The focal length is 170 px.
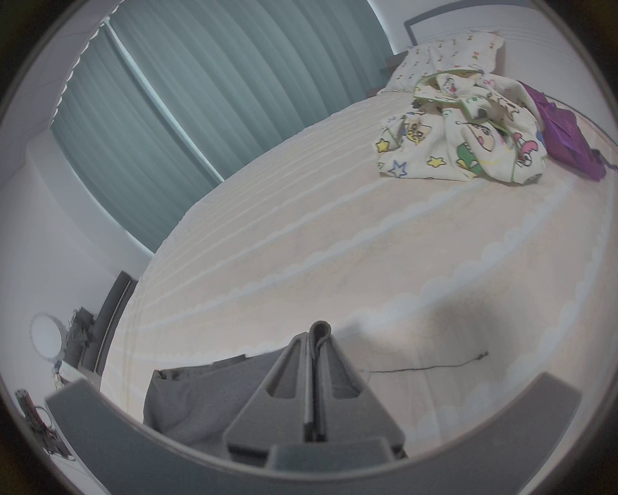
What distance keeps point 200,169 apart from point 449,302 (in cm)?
173.1

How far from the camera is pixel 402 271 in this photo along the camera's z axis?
118mm

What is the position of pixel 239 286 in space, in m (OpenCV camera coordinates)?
(-0.089, 0.050, 0.203)

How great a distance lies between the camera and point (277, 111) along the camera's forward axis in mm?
1039

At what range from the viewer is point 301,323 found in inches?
5.20

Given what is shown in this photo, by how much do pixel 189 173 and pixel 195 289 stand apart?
1.53 m

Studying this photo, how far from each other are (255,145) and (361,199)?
136.2cm

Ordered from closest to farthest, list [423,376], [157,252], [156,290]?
[423,376] → [156,290] → [157,252]

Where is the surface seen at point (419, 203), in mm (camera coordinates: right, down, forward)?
(113, -46, 149)

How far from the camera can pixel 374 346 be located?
0.10 metres

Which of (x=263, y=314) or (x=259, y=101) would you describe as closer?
(x=263, y=314)

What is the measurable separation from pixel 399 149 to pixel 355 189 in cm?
8.8

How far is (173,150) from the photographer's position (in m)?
1.07

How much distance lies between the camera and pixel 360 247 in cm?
15.3

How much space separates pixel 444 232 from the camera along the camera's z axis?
11.7 centimetres

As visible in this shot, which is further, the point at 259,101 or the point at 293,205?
the point at 259,101

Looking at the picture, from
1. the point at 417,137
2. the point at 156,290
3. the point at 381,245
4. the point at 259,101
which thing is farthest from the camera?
the point at 259,101

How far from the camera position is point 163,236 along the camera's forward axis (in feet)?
5.42

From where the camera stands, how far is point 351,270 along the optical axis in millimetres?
142

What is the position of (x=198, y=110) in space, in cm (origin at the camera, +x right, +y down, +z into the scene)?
(-85.3, -106.8, 91.2)

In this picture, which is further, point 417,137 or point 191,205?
point 191,205

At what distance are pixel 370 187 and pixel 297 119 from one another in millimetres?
1292

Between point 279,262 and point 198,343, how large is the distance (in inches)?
5.96
